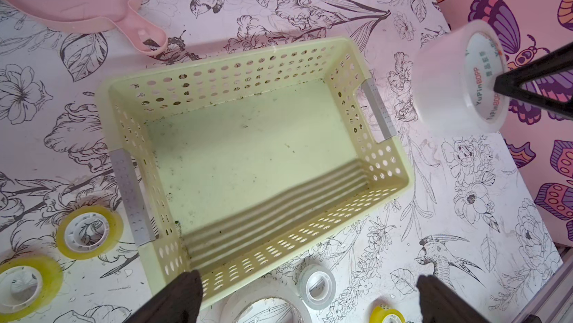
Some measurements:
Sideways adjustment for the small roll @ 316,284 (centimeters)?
right: 1.0 centimetres
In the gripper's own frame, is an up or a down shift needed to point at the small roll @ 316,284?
down
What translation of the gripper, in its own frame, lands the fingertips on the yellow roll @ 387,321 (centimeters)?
right: 10.9 centimetres; down: 24.7 centimetres; forward: 12.5 centimetres
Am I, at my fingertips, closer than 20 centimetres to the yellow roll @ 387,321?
no
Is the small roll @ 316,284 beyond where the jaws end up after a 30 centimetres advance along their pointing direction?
no
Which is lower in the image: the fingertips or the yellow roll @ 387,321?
the yellow roll @ 387,321
